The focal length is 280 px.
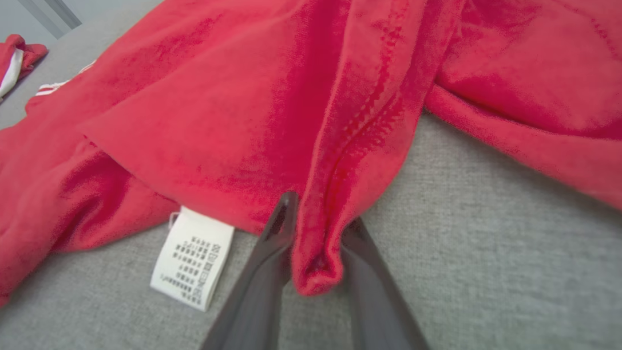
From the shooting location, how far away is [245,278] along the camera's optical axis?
0.07 m

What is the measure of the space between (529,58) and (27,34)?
1097 millimetres

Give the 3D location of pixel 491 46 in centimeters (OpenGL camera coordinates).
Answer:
(6.4, 4.5, -10.0)

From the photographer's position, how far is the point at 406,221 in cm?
9.1

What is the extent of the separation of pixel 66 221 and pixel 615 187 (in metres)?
0.19

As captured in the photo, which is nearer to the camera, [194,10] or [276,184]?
[276,184]

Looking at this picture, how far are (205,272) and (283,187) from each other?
0.04m

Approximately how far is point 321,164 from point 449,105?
49 mm

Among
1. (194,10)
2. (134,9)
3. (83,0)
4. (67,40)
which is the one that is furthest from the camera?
(83,0)

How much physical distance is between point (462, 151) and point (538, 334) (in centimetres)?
5.5

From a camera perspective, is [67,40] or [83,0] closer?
[67,40]

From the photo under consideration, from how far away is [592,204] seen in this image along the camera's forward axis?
0.08m

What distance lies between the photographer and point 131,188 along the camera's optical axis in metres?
0.12

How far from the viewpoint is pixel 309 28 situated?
0.10 m

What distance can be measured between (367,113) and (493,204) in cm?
4.7

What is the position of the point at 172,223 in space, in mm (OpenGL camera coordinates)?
(-58, -20, -117)

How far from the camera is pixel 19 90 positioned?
0.29m

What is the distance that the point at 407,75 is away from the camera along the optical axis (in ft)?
0.32

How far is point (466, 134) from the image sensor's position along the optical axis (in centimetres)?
10.0

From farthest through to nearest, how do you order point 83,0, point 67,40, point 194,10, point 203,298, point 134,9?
point 83,0 → point 67,40 → point 134,9 → point 194,10 → point 203,298

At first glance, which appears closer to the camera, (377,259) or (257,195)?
(377,259)

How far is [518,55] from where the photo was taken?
0.09 metres

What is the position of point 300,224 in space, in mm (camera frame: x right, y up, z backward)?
(-3, -14, -82)
